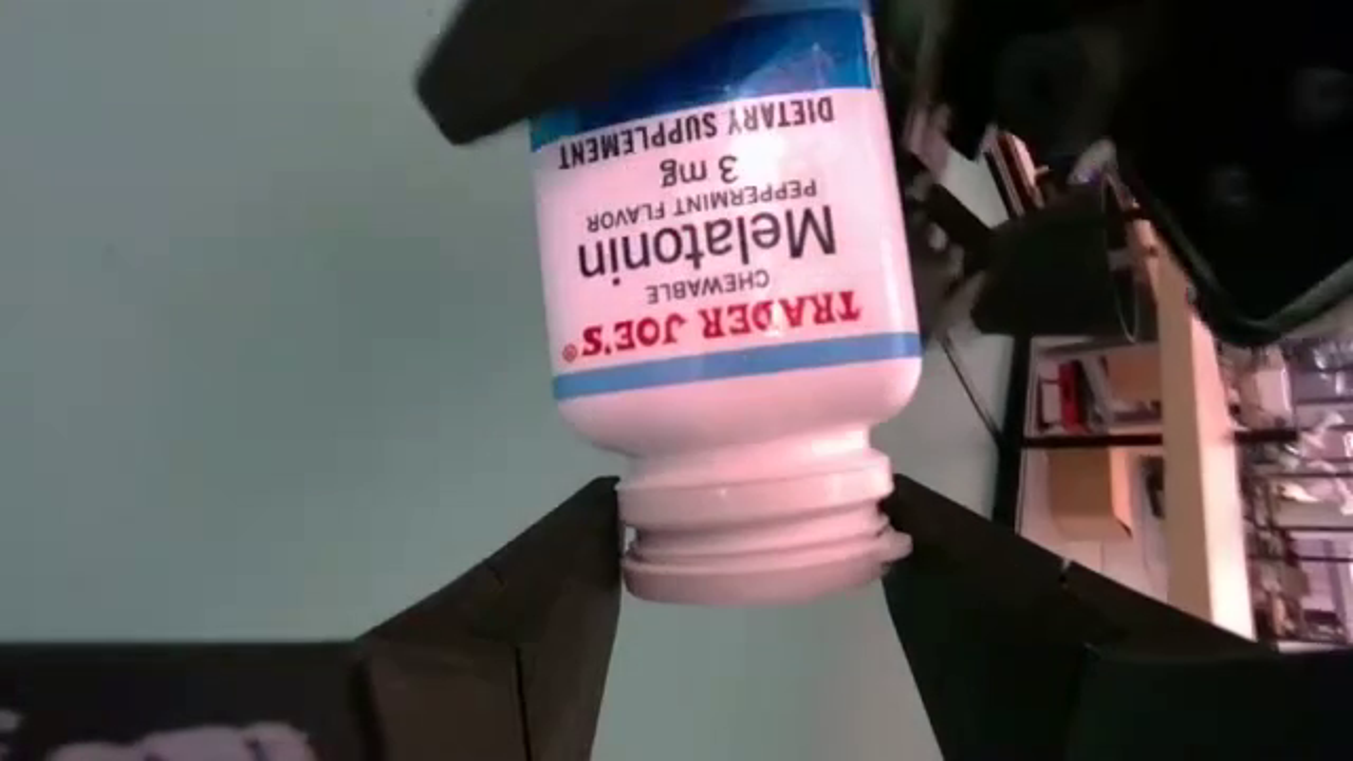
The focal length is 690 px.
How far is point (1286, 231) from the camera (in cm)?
10.4
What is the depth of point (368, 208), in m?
0.171
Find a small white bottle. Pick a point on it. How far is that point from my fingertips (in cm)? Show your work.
Where the fingertips would meet: at (745, 501), depth ≈ 10.9 cm
Small white bottle: at (734, 341), depth ≈ 8.5 cm
Forward = object depth − fingertip depth = 8.5 − 10.9 = -2.4 cm
Right of the fingertips ≈ -0.4 cm
Down from the fingertips ≈ -2.4 cm
Straight-line distance = √(forward² + right² + down²) = √((-2.4)² + (-0.4)² + (-2.4)²) = 3.4 cm
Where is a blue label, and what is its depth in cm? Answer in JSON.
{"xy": [783, 53], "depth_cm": 8.6}
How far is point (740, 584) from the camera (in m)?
0.086
